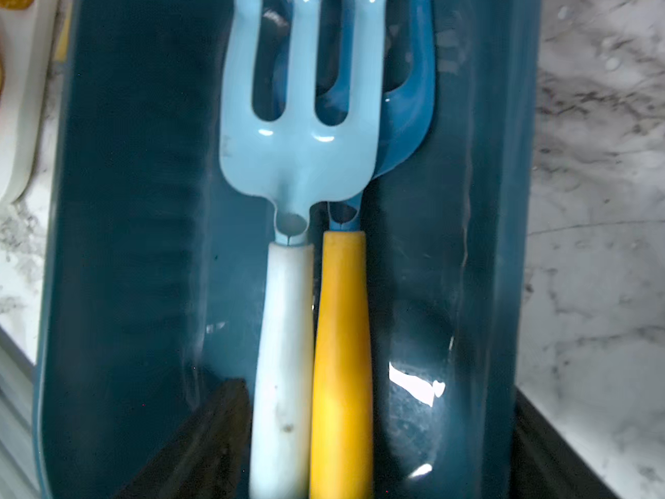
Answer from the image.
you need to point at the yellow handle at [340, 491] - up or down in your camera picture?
Down
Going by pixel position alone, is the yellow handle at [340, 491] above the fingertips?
No
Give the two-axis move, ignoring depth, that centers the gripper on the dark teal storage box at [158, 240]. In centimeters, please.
Left 9.2 centimetres, up 0.6 centimetres
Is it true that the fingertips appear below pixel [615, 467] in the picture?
No
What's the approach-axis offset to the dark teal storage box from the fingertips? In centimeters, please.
6.7 centimetres
